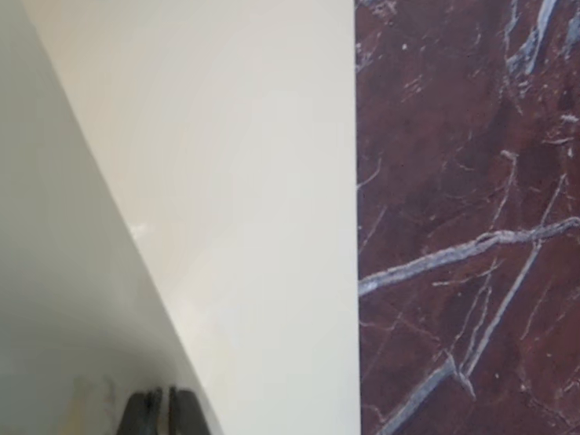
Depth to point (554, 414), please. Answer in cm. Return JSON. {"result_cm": 25.1}
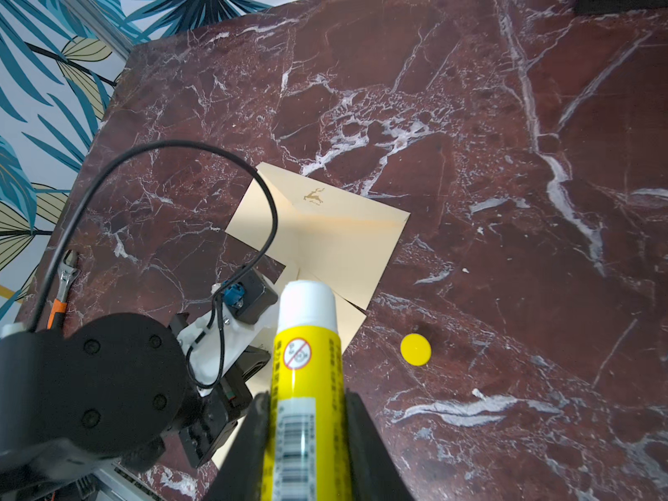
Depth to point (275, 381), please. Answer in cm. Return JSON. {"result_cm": 9.0}
